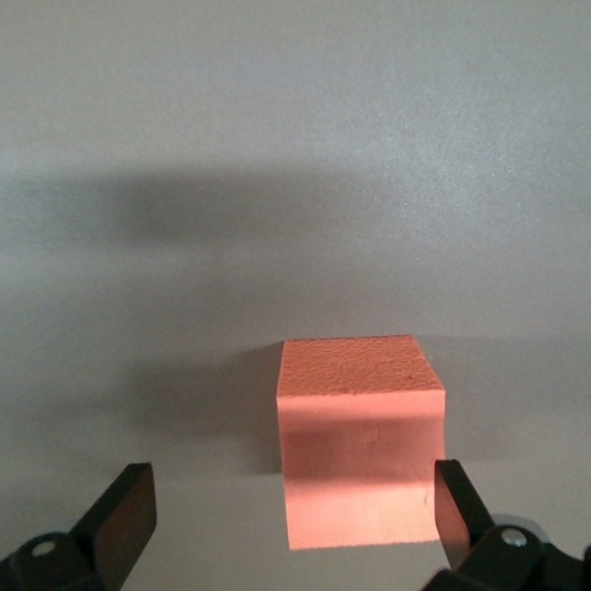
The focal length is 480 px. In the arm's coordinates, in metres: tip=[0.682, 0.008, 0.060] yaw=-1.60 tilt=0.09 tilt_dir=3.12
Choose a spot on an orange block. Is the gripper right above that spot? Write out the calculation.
Orange block: pixel (361, 400)
Spot straight below the gripper: (296, 456)
Gap right in the picture ≈ 0.023 m
Gap up in the picture ≈ 0.022 m
Picture right, in the arm's axes = (cos(yaw), sin(yaw)) = (cos(-1.60), sin(-1.60)) = (-0.029, -1.000)
Picture up, in the arm's axes = (-sin(yaw), cos(yaw)) = (1.000, -0.029)
Move = gap right * picture right + gap up * picture up = 0.023 * (-0.029, -1.000) + 0.022 * (1.000, -0.029) = (0.021, -0.024) m
Target = tip + move = (0.682, 0.008) + (0.021, -0.024) = (0.703, -0.016) m
Length of the move = sqrt(0.021^2 + (-0.024)^2) = 0.032 m
Lined up (within 0.02 m)? 0.032 >= 0.02, so no
